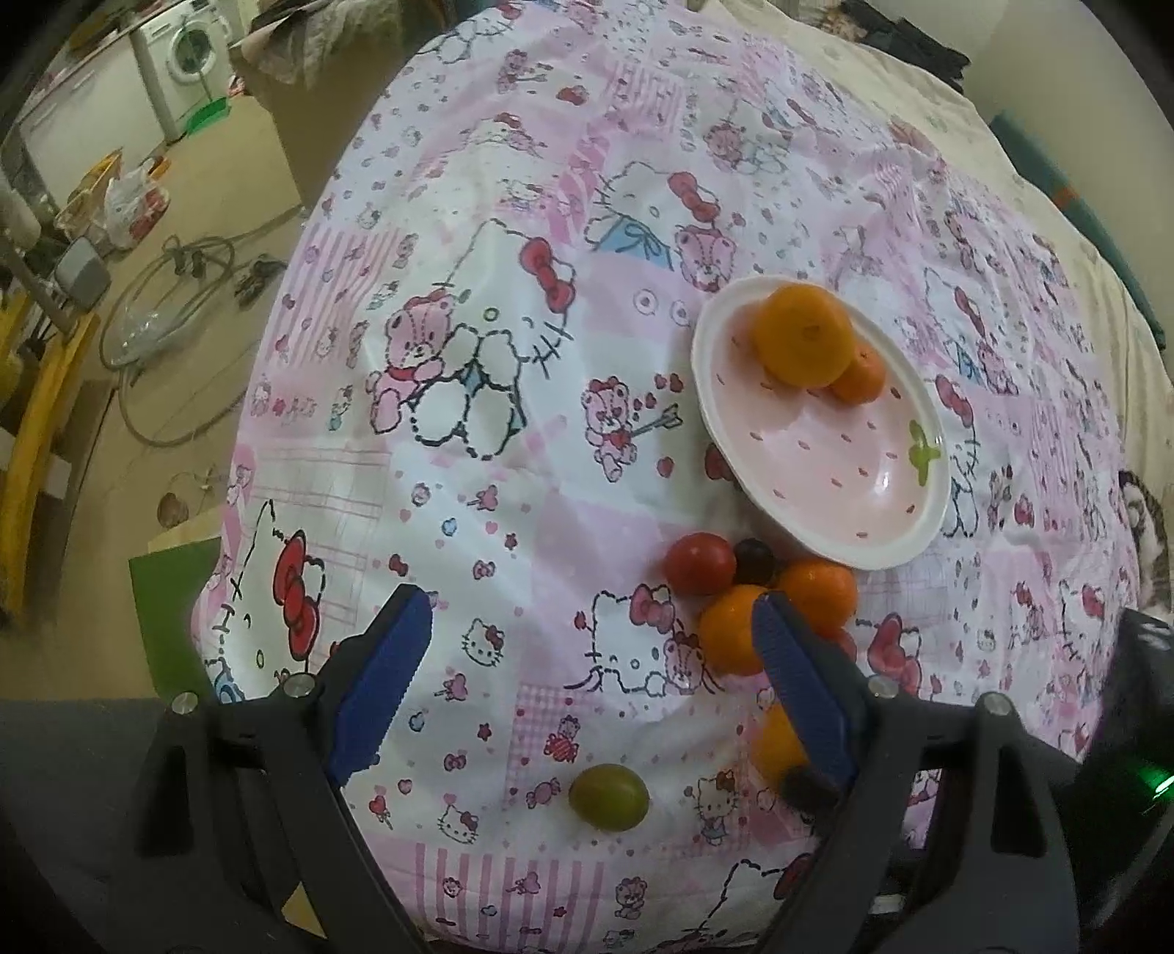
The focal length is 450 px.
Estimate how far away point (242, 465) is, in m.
0.214
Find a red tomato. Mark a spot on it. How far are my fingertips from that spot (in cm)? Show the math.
Where the fingertips would meet: at (588, 589), depth ~ 13.1 cm
Red tomato: at (698, 564), depth ~ 19.1 cm
Forward = object depth - fingertip depth = 19.1 - 13.1 = 6.0 cm
Right of the fingertips ~ 4.8 cm
Down from the fingertips ~ 0.6 cm
Straight-line distance = sqrt(forward**2 + right**2 + down**2) = sqrt(6.0**2 + 4.8**2 + 0.6**2) = 7.7 cm
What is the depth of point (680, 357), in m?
0.237
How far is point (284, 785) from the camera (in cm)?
4.3
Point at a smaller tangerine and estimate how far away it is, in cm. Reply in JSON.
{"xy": [723, 627], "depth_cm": 18.2}
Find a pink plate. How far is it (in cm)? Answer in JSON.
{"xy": [858, 481], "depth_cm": 24.5}
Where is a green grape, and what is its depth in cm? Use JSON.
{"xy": [609, 796], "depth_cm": 14.2}
